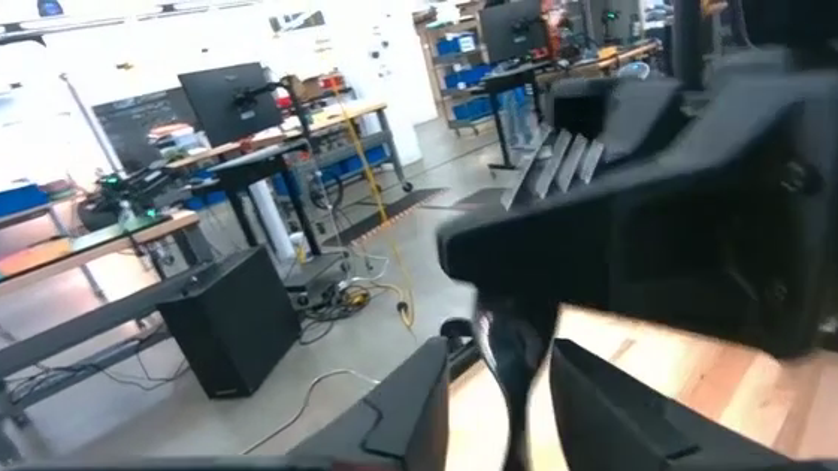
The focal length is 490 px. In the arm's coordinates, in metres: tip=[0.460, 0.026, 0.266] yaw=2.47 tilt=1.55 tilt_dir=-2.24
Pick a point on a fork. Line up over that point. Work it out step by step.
Fork: pixel (514, 380)
Going straight down, the gripper lands at: (501, 357)
Error right in the picture ~ 0.002 m
Error up in the picture ~ -0.001 m
Picture right, in the arm's axes = (cos(yaw), sin(yaw)) = (cos(2.47), sin(2.47)) = (-0.783, 0.622)
Picture up, in the arm's axes = (-sin(yaw), cos(yaw)) = (-0.622, -0.783)
Move = error right * picture right + error up * picture up = 0.002 * (-0.783, 0.622) + (-0.001) * (-0.622, -0.783) = (-0.001, 0.002) m
Target = tip + move = (0.460, 0.026) + (-0.001, 0.002) = (0.459, 0.028) m
Distance to move = sqrt((-0.001)**2 + 0.002**2) = 0.002 m
Lined up before the move (within 0.02 m)? 0.002 < 0.02, so yes
